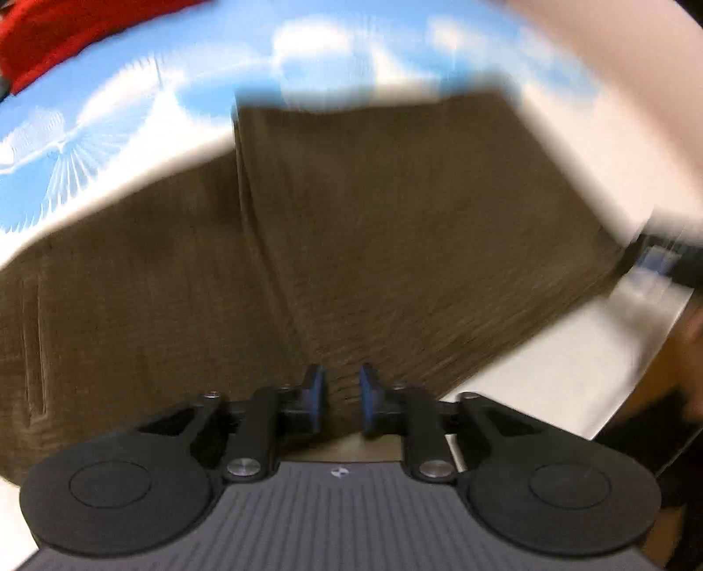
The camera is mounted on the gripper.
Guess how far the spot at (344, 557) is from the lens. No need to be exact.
approximately 4 centimetres
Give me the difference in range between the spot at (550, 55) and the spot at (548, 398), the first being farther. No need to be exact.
approximately 32 centimetres
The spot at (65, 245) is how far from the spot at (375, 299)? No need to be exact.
approximately 23 centimetres
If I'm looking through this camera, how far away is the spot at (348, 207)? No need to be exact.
approximately 22 centimetres
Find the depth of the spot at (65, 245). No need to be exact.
approximately 17 centimetres
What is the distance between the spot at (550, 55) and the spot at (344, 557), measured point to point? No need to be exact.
approximately 92 centimetres
